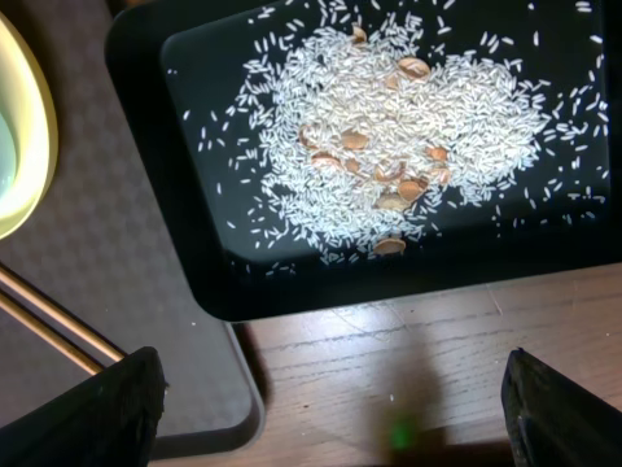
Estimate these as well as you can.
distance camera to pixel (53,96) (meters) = 0.279
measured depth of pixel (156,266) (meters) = 0.310
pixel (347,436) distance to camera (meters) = 0.338
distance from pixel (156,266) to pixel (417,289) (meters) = 0.187
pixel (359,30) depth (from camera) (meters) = 0.233
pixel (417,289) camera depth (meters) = 0.251
